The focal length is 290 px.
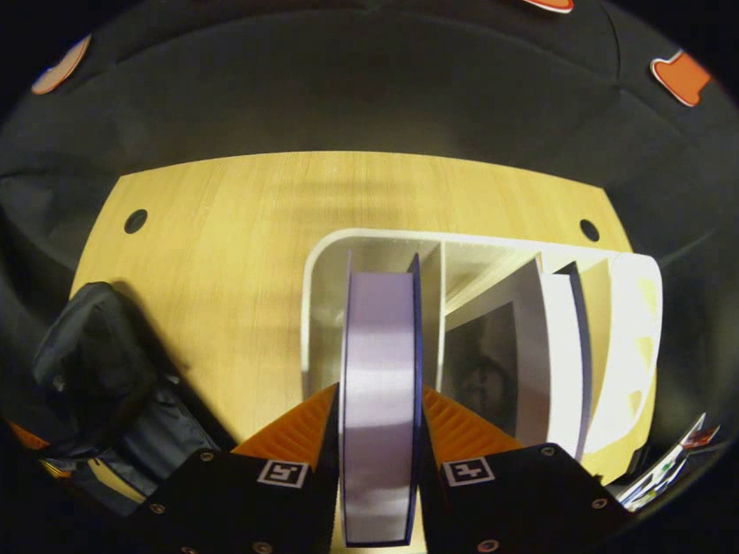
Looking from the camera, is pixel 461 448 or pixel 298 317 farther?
pixel 298 317

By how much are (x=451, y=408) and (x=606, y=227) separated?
61.7 cm

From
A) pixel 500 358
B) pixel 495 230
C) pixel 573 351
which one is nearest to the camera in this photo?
pixel 573 351

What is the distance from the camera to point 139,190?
40.4 cm

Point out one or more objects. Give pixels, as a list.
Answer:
- schoolbag (96, 376)

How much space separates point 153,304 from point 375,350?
386mm

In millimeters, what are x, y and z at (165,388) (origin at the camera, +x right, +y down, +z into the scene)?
(-243, 150, 242)

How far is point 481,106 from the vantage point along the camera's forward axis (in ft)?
0.967

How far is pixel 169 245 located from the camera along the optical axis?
1.210ft

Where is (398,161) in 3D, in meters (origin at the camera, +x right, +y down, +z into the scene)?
(0.049, -0.225, 0.444)

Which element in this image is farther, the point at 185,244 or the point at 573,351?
the point at 185,244

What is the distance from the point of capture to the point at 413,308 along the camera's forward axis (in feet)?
0.462

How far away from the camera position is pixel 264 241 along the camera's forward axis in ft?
1.254

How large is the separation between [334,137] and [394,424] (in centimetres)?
44.4

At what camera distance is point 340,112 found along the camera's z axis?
0.334m

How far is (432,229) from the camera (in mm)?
399

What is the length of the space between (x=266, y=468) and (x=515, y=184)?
55.8 cm

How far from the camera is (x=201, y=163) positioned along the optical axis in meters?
0.431
